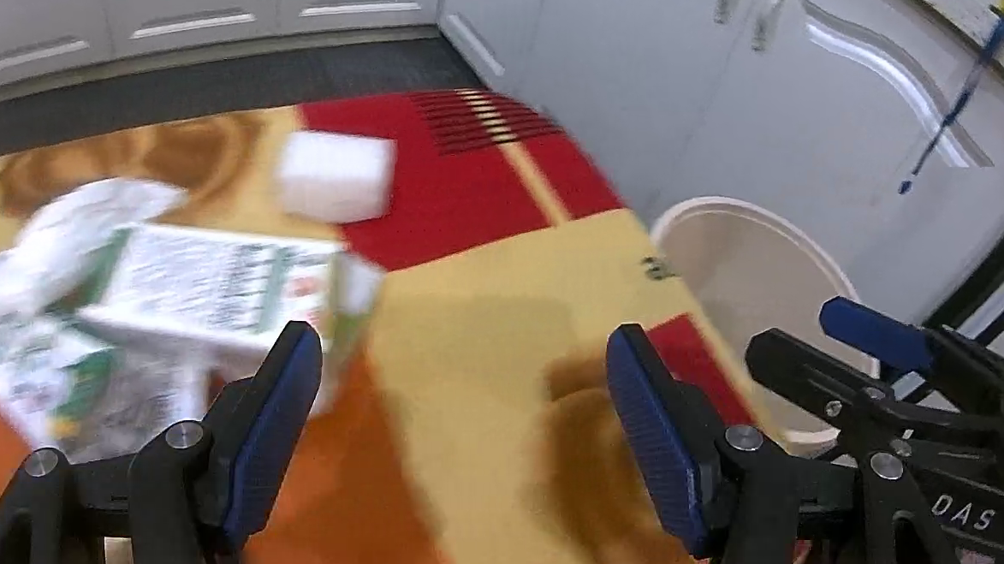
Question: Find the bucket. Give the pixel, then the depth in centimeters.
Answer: (794, 264), 47.9cm

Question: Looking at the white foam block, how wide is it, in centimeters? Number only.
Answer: 6.2

